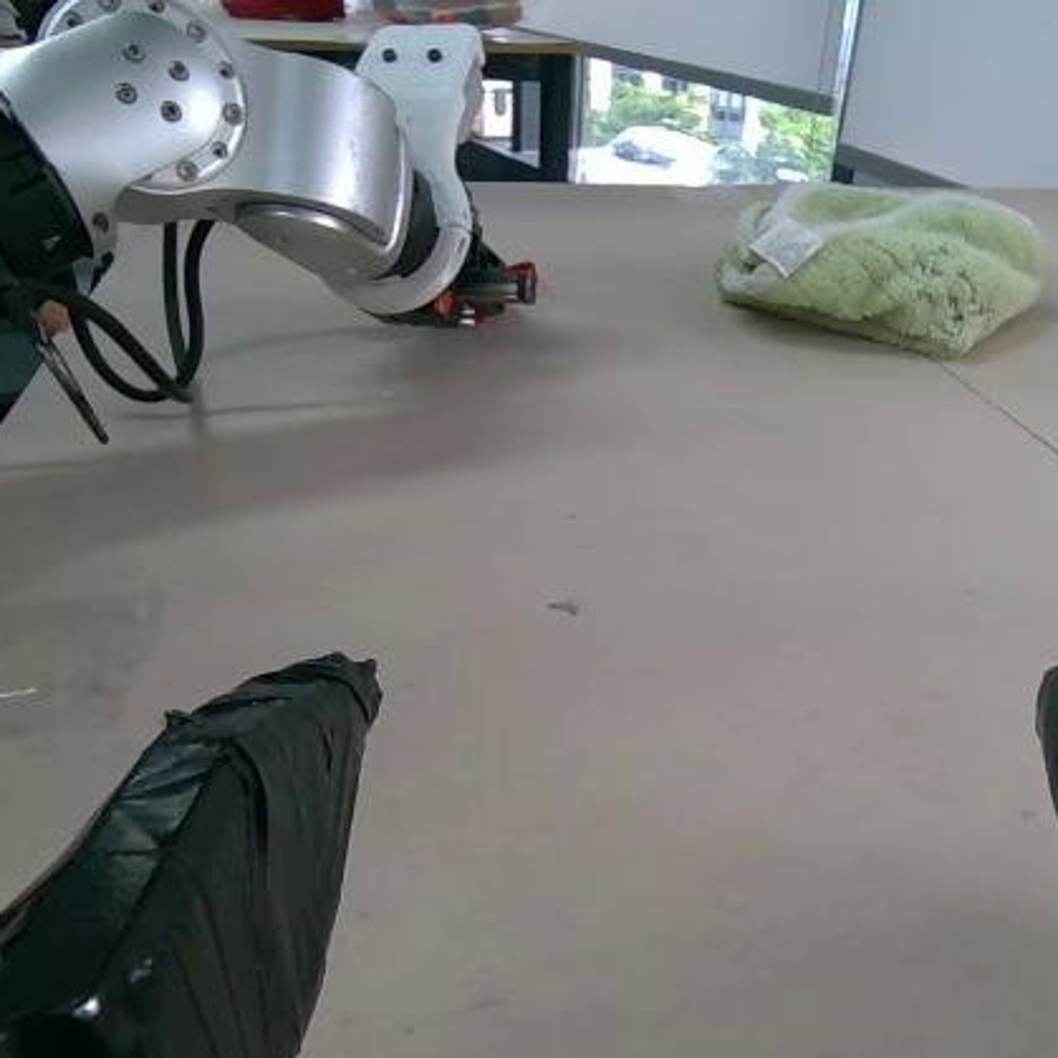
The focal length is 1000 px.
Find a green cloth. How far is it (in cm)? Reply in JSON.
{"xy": [915, 271], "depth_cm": 44.3}
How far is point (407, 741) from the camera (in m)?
0.228
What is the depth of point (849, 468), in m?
0.358
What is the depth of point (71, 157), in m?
0.273
